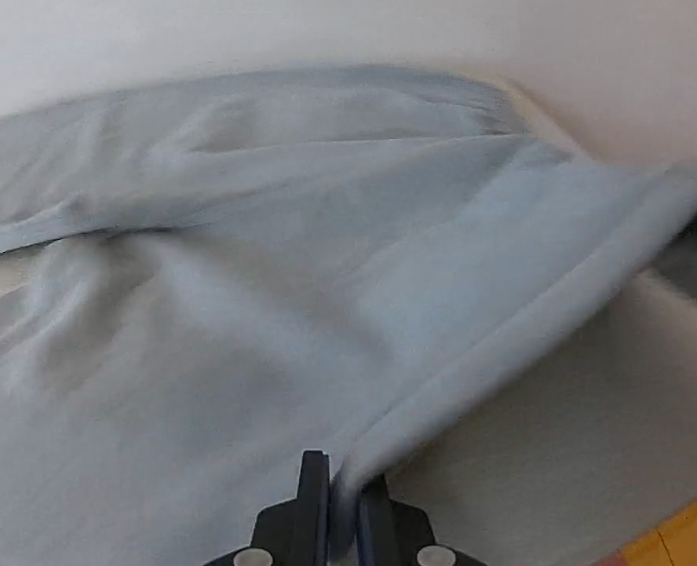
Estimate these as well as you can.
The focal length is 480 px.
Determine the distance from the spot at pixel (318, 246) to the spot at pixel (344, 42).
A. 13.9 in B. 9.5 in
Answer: B. 9.5 in
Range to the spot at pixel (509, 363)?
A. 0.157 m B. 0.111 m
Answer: B. 0.111 m
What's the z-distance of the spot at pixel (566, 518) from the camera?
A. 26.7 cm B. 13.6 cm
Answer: B. 13.6 cm
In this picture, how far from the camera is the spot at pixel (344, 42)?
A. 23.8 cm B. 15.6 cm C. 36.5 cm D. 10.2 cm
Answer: C. 36.5 cm
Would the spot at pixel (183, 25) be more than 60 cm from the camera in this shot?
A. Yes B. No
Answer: B. No
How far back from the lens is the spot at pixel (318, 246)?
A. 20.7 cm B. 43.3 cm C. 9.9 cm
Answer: A. 20.7 cm
